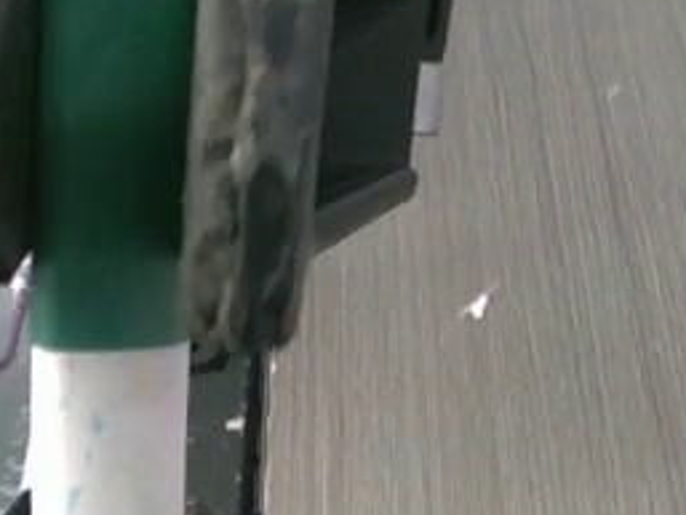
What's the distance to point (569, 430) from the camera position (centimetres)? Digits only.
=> 46.0
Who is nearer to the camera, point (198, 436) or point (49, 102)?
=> point (49, 102)
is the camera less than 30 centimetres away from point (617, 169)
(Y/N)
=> N
